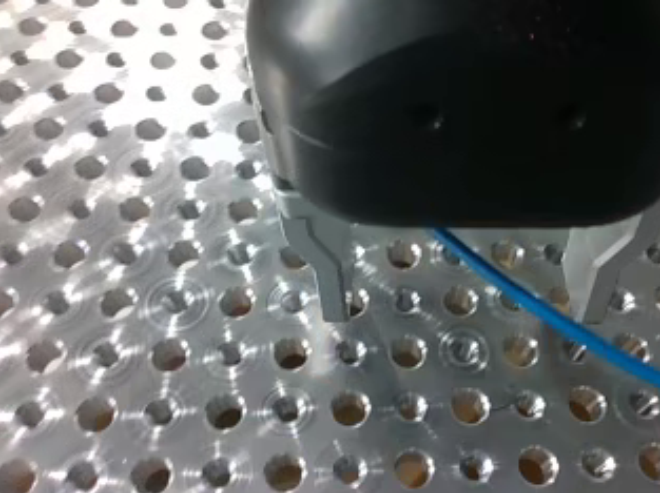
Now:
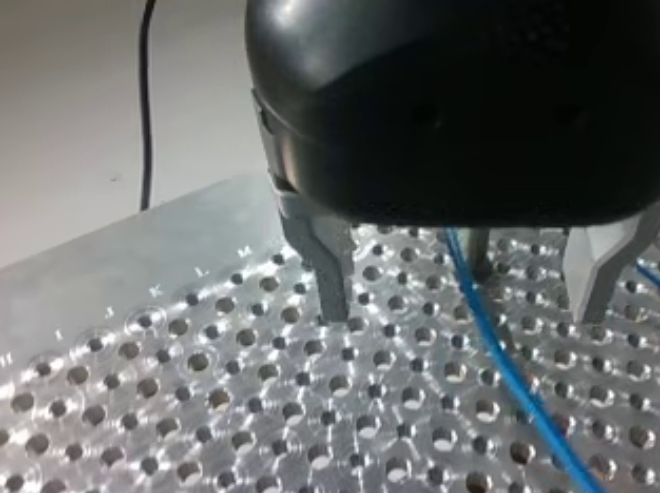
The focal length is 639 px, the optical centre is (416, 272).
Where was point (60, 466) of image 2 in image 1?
out of view
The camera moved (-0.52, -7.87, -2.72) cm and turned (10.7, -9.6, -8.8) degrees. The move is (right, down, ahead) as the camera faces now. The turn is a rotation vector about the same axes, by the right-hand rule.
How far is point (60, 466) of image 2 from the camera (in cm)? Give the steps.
Same point in image 1: out of view, so can't triangulate
Depth ≈ 22.5 cm
